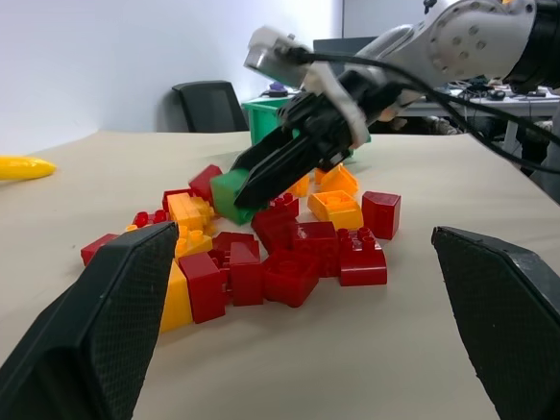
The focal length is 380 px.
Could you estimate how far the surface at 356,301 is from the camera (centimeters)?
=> 25.5 cm
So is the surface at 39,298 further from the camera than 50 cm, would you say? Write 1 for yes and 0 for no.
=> 0
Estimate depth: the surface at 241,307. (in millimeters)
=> 252 mm
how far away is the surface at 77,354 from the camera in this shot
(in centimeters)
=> 5.6 cm
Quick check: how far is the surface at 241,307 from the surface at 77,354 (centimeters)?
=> 20.1 cm
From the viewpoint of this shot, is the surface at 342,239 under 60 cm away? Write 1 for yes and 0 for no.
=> 1
